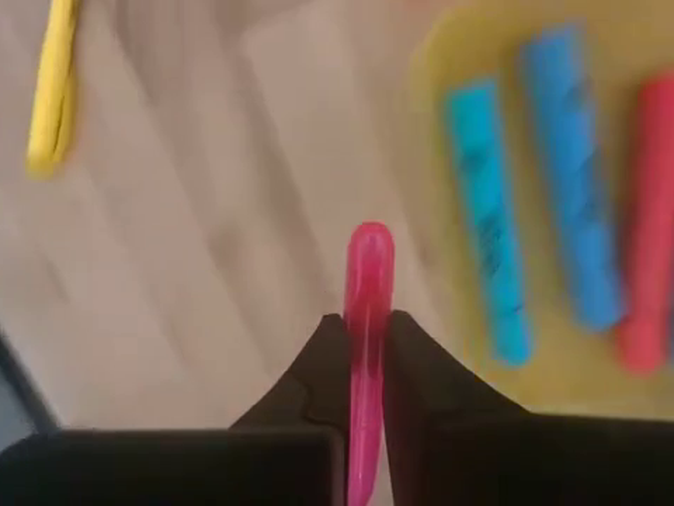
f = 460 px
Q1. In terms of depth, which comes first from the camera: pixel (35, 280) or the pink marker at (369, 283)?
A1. The pink marker at (369, 283), I think.

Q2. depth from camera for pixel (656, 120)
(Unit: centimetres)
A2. It's roughly 17.0 centimetres from the lens.

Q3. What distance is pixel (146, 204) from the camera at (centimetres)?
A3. Maybe 21.9 centimetres.

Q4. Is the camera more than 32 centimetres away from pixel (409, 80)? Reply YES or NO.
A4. NO

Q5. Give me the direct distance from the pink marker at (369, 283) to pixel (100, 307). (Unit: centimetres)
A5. About 19.6 centimetres apart.

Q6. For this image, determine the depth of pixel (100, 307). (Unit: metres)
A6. I'd say 0.241 metres.

